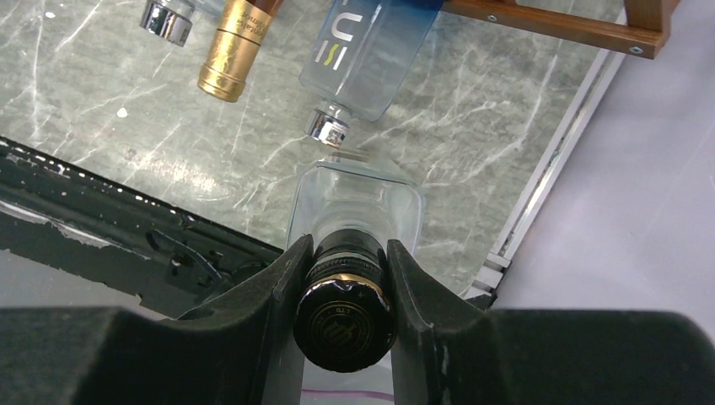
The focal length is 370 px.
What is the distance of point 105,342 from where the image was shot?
3.5 cm

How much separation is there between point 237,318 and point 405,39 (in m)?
0.27

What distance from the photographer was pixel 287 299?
0.317 ft

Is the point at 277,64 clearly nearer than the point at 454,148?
Yes

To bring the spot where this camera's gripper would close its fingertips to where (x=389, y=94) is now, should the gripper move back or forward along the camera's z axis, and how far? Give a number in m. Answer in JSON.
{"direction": "forward", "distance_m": 0.153}

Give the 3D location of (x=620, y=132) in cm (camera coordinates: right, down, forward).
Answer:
(27.3, -7.3, 38.7)

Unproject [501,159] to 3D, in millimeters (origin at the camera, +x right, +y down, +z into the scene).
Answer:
(151, -46, 401)

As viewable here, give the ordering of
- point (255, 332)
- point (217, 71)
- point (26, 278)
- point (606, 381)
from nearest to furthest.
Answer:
point (606, 381)
point (255, 332)
point (217, 71)
point (26, 278)

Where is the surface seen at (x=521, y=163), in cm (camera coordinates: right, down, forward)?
(17.4, -4.1, 40.4)

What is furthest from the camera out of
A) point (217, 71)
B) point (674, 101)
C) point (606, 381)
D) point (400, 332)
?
point (674, 101)

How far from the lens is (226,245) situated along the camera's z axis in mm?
403

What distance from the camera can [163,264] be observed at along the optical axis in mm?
406

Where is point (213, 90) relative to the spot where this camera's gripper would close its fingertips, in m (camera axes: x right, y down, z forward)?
(-0.092, -0.090, 0.087)

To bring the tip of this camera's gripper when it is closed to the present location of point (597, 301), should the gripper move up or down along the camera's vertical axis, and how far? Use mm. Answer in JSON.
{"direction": "down", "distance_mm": 74}

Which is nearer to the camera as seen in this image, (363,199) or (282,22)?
(363,199)

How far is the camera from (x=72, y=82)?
36.4cm

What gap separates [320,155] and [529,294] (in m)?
0.29

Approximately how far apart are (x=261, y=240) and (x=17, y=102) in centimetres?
28.0

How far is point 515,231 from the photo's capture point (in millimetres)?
433

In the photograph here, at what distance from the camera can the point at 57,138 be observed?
0.38 meters

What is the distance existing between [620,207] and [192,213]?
43.8 cm

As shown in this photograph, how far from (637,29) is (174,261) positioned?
456mm

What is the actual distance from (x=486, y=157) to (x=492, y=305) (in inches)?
7.68

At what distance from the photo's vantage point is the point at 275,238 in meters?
0.41

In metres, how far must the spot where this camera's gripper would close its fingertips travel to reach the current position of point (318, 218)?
0.03

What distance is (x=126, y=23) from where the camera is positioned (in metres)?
0.35

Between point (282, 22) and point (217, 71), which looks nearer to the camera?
point (217, 71)
